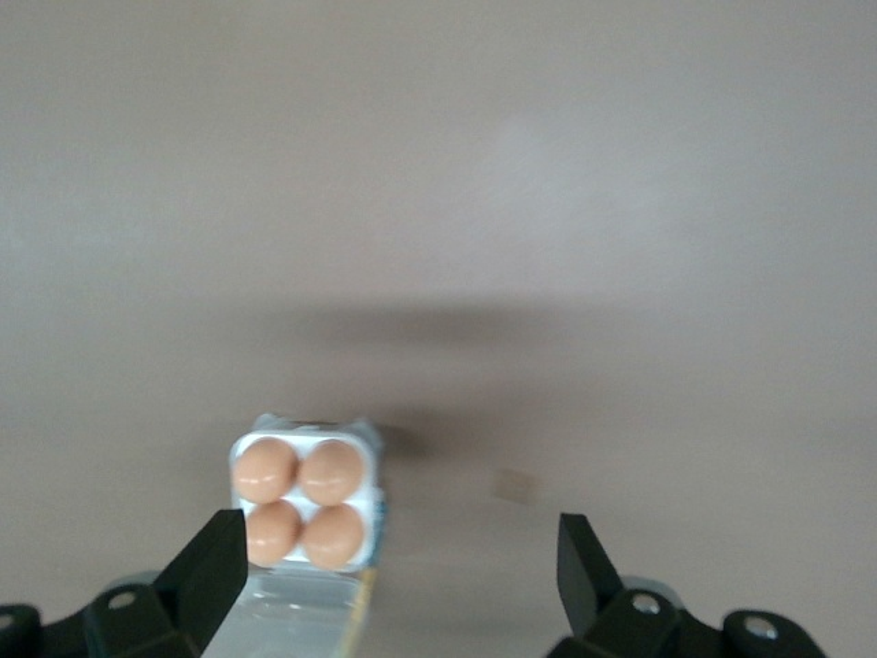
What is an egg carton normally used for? It is used to hold eggs and protect them from breaking.
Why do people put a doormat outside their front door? So that visitors can wipe dirt off their shoes before coming in.
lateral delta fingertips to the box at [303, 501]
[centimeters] Left: 8 cm
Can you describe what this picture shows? An open carton with four brown eggs sits on a plain pale surface, with two black gripper fingers at the bottom of the view.
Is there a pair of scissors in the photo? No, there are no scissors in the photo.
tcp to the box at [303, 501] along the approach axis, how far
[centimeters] 20 cm
